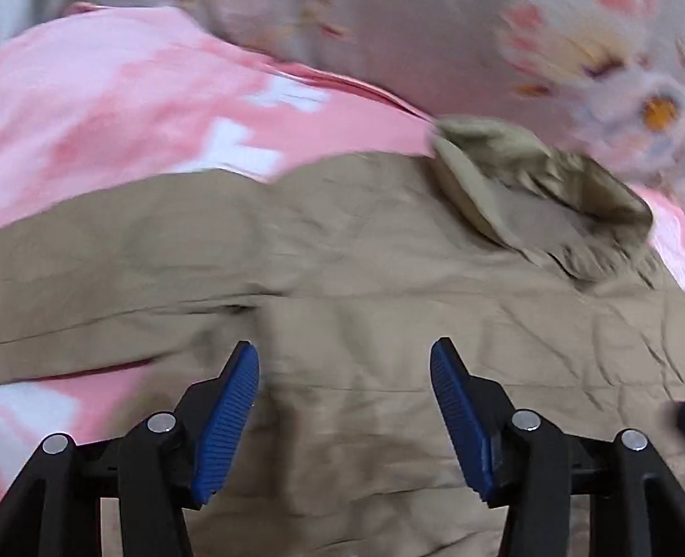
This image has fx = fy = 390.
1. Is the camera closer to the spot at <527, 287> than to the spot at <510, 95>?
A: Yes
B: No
A
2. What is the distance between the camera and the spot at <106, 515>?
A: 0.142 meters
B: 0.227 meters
A
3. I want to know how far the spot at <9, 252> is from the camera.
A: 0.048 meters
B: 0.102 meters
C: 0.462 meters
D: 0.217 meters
D
